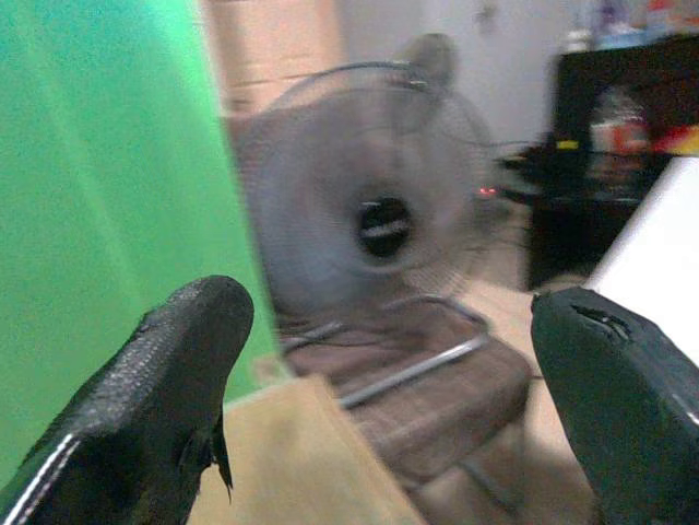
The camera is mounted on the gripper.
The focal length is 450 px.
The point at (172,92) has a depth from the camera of 276 millimetres.
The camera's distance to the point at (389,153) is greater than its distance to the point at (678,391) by 559 millimetres.
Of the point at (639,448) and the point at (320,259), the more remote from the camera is the point at (320,259).
